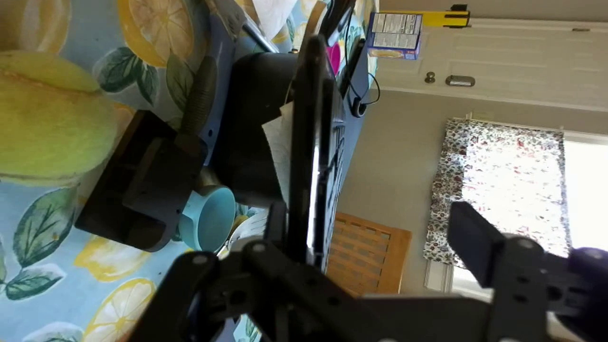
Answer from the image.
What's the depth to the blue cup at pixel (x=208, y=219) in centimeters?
34.2

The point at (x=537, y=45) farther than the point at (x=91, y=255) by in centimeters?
219.5

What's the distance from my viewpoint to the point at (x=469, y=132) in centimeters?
200.9

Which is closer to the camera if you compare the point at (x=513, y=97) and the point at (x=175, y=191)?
point at (x=175, y=191)

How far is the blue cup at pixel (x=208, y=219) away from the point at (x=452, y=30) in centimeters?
290.7

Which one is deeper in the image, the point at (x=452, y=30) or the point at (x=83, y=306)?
point at (x=452, y=30)

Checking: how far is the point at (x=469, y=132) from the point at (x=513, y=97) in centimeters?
46.0

